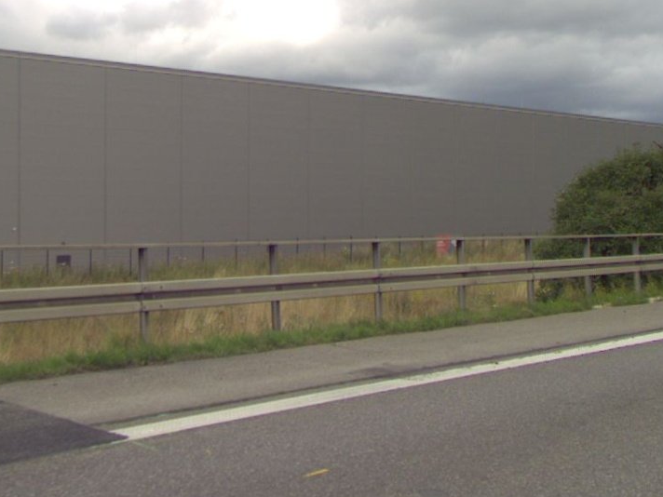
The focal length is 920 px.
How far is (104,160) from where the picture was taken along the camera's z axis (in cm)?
6936

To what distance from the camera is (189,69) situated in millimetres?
74777

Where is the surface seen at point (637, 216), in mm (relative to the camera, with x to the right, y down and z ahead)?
(8564, -932, 27770)

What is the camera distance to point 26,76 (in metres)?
64.2

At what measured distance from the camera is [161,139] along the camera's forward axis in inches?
2877

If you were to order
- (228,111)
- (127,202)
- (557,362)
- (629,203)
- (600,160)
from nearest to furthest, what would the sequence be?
(557,362) < (629,203) < (600,160) < (127,202) < (228,111)

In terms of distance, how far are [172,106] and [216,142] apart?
5.39m

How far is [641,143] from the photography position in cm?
3061

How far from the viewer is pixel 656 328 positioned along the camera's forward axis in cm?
1274

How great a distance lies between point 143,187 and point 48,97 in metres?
10.6

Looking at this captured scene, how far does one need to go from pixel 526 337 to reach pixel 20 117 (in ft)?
193

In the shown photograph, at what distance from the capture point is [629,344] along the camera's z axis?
1098 centimetres

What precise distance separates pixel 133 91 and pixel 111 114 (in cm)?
282

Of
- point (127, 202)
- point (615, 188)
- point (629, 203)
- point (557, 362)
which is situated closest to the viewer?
point (557, 362)

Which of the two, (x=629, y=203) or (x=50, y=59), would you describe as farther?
(x=50, y=59)

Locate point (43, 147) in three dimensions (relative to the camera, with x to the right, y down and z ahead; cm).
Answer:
(-2119, -711, 6549)

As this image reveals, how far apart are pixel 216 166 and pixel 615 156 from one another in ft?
167

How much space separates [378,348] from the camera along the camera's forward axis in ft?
33.8

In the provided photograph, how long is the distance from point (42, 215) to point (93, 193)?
15.1 ft

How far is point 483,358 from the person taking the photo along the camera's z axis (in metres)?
9.74

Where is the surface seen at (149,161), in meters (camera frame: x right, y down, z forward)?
(-14.61, -6.66, 72.45)

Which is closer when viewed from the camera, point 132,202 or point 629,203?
point 629,203

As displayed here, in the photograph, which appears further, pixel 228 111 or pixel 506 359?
pixel 228 111
